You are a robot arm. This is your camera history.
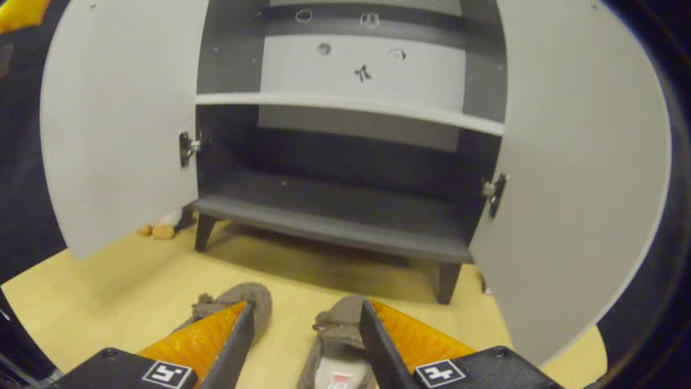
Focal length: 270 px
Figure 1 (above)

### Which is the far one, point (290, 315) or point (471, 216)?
Point (471, 216).

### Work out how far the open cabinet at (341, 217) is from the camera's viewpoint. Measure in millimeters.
422 mm.

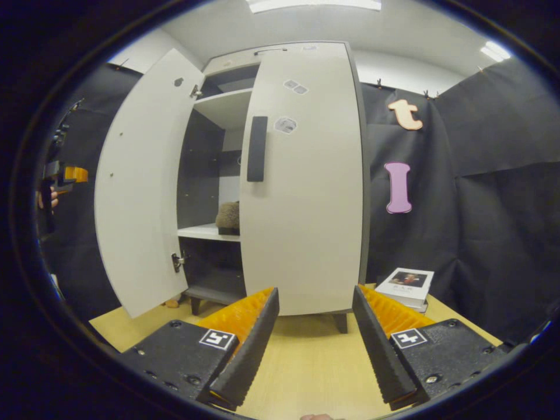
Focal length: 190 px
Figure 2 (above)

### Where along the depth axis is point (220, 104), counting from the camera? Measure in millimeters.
497 mm.

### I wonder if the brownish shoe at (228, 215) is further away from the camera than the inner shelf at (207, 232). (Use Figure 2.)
No.

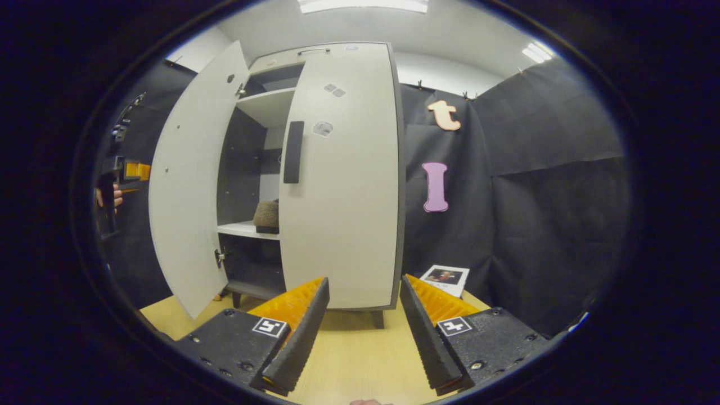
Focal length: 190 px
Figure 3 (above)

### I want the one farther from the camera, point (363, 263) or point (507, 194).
Point (507, 194).

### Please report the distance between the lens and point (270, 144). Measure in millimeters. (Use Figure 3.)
638 mm.

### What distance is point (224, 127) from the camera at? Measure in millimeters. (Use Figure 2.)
685 mm.

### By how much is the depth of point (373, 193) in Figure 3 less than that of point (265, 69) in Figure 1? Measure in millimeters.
185 mm.

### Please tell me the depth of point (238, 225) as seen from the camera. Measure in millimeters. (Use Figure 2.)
416 mm.

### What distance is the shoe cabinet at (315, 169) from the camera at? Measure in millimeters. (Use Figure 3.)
356 mm.

